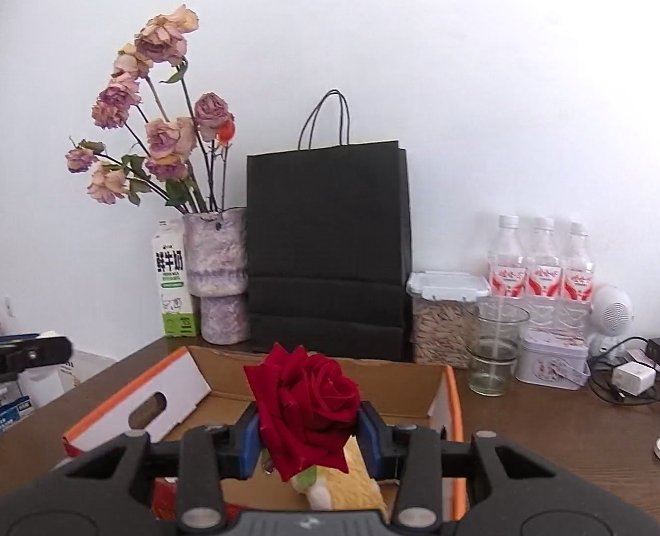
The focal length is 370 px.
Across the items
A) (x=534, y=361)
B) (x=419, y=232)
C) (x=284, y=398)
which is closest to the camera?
(x=284, y=398)

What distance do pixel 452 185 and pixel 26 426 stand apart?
29.70 inches

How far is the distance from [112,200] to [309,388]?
57.9 cm

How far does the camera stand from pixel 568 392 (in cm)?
41.7

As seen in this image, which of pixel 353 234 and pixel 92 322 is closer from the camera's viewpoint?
pixel 353 234

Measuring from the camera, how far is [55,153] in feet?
2.884

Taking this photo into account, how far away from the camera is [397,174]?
0.481 metres

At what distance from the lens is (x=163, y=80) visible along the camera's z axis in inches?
27.63

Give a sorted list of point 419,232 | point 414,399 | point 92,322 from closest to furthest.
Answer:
1. point 414,399
2. point 419,232
3. point 92,322

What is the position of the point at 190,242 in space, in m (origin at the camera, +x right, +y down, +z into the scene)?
(-0.243, -0.050, 0.614)

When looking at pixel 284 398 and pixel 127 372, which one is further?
pixel 127 372

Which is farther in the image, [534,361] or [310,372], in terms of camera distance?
[534,361]

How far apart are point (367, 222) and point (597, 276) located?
415mm

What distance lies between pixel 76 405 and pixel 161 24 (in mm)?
541

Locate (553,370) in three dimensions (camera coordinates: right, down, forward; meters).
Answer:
(0.318, 0.132, 0.436)

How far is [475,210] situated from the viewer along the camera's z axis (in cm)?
57.2

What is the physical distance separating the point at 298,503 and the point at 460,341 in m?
0.336

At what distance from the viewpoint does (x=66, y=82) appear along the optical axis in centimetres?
82.2

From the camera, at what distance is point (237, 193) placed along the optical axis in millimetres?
702

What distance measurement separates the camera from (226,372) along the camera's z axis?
0.446 m

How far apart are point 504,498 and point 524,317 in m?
0.459

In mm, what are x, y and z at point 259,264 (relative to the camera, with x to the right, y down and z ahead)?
(-113, -6, 590)

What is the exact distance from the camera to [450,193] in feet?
1.904
